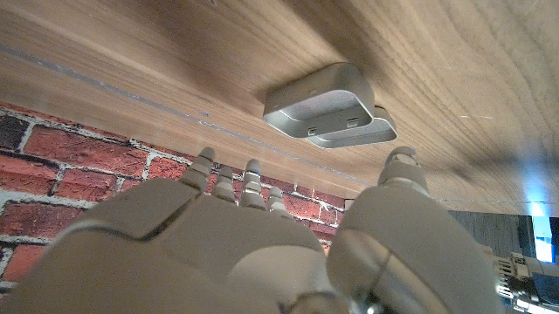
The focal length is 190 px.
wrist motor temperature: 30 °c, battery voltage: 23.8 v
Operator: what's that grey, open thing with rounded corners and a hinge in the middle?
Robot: an open hinged tin
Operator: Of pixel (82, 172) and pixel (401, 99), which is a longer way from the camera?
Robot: pixel (82, 172)
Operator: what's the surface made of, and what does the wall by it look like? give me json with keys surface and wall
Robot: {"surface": "wood", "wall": "red brick"}
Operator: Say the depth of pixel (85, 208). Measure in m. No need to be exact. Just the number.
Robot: 0.40
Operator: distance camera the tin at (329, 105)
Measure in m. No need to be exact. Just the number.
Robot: 0.19
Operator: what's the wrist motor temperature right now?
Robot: 30 °c
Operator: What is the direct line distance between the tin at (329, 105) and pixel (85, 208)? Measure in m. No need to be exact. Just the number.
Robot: 0.52
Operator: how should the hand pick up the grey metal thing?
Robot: gently, by its outer sides
